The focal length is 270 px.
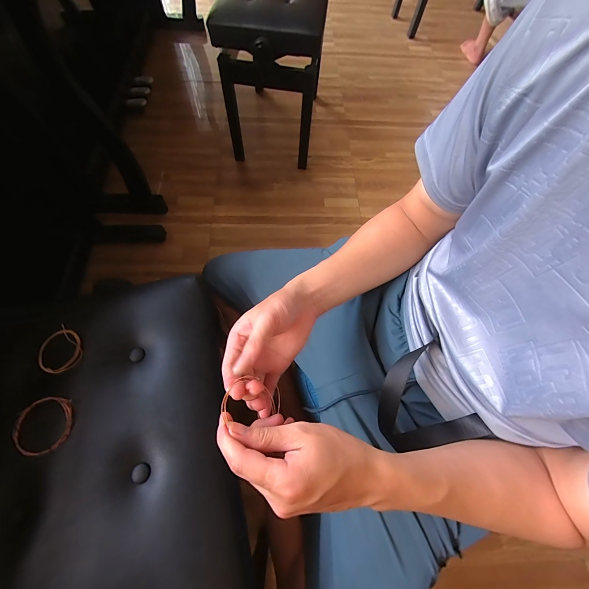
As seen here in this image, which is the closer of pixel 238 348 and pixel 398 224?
pixel 238 348

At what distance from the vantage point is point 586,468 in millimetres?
239

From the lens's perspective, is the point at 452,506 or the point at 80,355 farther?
the point at 80,355

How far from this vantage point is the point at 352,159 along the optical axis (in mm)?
1374

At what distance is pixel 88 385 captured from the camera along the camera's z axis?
0.36 meters

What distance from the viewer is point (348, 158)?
1.38 m

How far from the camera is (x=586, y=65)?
0.17 meters

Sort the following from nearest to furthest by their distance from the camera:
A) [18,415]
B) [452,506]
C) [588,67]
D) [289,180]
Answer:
[588,67] → [452,506] → [18,415] → [289,180]

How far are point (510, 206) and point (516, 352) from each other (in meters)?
0.13

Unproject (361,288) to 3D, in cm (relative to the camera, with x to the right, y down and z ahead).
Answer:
(9.3, -0.8, 37.8)

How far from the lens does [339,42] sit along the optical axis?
208.4 cm

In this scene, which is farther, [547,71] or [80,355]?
[80,355]

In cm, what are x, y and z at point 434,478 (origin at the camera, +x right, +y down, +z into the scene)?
(12.2, 16.1, 23.9)

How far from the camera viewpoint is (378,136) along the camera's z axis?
4.930 feet

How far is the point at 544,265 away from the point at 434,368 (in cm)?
16.2

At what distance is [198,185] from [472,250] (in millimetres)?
1218

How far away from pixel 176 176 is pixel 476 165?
1.29 metres

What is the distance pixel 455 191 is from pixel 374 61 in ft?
7.50

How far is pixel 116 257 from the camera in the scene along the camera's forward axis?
1.07 m

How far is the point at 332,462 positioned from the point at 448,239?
31.3cm

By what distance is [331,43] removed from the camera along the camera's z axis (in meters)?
2.07

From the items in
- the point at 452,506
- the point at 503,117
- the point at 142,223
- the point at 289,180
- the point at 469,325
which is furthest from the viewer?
the point at 289,180

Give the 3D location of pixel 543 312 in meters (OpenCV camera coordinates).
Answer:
(0.200, 0.015, 0.221)
